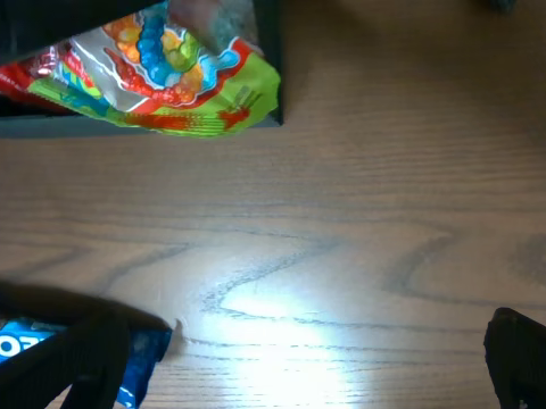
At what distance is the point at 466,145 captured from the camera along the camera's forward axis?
24.9cm

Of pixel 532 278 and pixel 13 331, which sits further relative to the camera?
pixel 13 331

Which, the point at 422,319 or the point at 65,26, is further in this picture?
the point at 422,319

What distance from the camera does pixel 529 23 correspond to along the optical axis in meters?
0.236

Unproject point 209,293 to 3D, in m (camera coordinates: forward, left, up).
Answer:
(0.287, 0.047, -0.068)

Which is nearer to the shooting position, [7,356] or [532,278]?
[532,278]

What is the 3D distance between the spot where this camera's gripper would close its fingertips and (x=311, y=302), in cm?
18.7

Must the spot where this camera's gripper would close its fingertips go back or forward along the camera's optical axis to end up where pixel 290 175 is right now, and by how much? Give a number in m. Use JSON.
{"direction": "forward", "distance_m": 0.175}

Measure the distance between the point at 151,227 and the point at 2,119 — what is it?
114 millimetres

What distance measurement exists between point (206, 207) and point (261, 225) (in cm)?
4.3

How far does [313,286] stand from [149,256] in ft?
0.417

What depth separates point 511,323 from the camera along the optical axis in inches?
3.18

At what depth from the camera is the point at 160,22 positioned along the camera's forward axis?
149 mm

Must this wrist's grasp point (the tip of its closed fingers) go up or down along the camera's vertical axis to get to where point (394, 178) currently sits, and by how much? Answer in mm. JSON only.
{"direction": "up", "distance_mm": 53}

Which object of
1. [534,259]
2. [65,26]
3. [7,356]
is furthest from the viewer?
[7,356]

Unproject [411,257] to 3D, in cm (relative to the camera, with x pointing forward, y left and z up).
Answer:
(26.2, -10.1, -3.9)

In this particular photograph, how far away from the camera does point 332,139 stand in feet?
0.863

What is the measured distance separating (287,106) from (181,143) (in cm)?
8.3

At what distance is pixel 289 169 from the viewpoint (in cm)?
27.0

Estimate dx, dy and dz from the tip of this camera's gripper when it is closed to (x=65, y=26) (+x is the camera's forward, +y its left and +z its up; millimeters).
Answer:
(6, 62, 81)

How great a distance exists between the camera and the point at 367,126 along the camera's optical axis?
0.259m

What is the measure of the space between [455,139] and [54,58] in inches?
9.40

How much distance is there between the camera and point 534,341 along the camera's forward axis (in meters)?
0.072

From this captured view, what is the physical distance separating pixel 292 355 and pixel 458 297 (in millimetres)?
131

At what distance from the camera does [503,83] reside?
242mm

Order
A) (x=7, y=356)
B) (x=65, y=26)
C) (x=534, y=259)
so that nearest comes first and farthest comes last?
(x=65, y=26) → (x=534, y=259) → (x=7, y=356)

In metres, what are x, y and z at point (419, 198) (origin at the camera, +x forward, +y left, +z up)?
(0.257, -0.105, 0.004)
